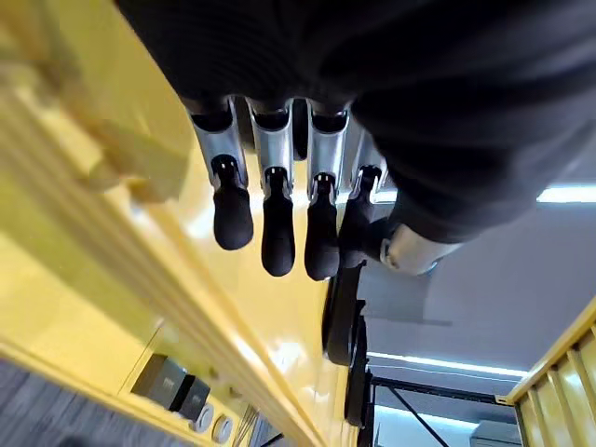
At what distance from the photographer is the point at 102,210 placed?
0.188m

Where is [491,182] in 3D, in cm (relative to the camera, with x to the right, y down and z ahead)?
(4.4, -1.4, 6.9)

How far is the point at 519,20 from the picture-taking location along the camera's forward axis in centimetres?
4.3

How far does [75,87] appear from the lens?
162 mm

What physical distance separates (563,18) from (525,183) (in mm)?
38

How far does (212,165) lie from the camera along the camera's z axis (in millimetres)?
125

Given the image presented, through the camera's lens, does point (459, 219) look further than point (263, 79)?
Yes

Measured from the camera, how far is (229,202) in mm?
124

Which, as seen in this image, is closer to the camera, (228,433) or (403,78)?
(403,78)

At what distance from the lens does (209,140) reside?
0.376 ft

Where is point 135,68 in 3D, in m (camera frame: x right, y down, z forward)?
(-0.112, -0.114, 0.193)

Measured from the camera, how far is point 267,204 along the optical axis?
0.136 meters

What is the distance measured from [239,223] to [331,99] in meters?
0.068

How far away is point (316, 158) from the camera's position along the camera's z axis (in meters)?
0.126

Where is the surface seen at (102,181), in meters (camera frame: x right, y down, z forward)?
(-0.124, -0.037, 0.180)

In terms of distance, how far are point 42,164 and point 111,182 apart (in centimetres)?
3.6

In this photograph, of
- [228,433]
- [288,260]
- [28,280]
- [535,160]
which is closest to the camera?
[535,160]

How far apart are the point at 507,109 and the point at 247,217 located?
98 mm

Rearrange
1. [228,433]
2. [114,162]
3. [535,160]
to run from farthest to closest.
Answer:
[228,433] > [114,162] > [535,160]

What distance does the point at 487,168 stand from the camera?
0.067 metres

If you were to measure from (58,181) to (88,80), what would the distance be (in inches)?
2.44
